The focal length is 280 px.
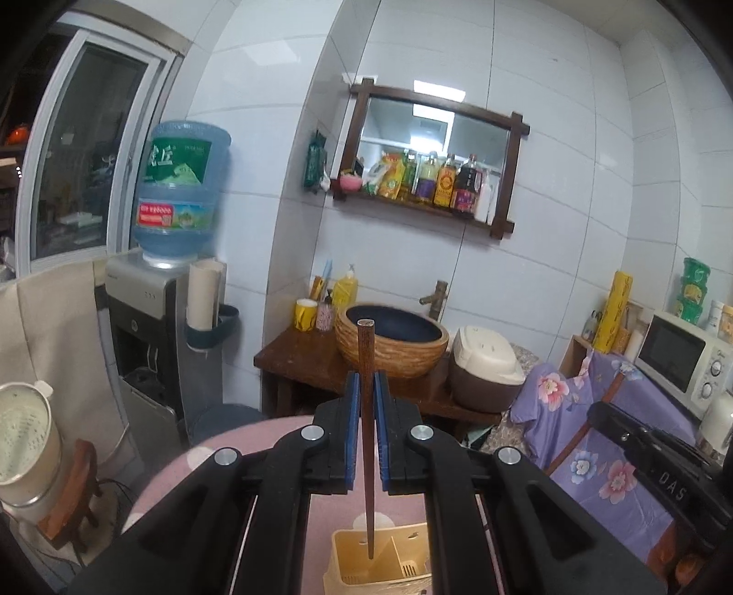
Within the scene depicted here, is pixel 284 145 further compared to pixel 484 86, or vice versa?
pixel 484 86

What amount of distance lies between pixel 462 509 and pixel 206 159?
2.706ft

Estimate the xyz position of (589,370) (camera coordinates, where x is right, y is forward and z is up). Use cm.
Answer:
(94.0, 88.8, -26.9)

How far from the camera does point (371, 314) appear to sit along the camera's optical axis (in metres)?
1.060

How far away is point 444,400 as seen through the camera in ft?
2.596

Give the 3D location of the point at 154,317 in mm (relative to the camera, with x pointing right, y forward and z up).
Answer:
(-555, 579, -28)

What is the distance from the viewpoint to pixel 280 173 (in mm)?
726

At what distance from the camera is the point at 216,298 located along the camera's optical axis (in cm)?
65.2

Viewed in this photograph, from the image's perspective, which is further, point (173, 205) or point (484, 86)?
point (484, 86)

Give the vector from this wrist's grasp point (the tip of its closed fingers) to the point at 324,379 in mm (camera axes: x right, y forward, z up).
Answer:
(-124, 664, -177)

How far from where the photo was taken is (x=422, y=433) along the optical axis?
0.076 meters

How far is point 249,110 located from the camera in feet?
2.227

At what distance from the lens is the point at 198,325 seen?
0.641 m

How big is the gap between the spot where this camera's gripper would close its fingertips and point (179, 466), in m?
0.481

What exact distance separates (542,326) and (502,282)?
12.05 inches

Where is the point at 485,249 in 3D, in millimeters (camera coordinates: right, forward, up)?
(492, 1080, 239)

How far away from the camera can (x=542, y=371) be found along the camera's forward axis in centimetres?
80.0

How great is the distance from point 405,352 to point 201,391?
2.265ft

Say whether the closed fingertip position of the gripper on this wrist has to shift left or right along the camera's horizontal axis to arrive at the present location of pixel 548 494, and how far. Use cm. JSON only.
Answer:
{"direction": "right", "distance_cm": 4.4}

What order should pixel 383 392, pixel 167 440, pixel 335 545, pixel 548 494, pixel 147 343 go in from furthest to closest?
1. pixel 167 440
2. pixel 147 343
3. pixel 335 545
4. pixel 383 392
5. pixel 548 494

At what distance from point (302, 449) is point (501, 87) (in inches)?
56.54

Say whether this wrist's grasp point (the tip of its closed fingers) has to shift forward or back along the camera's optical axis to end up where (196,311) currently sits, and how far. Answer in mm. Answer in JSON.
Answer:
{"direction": "forward", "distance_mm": 497}

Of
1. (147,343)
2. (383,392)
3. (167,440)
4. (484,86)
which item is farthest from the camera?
(484,86)

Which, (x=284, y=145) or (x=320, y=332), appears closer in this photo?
(x=284, y=145)

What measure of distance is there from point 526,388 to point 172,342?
1060 mm

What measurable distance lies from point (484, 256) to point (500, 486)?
1.159 meters

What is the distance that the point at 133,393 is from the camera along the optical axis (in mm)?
671
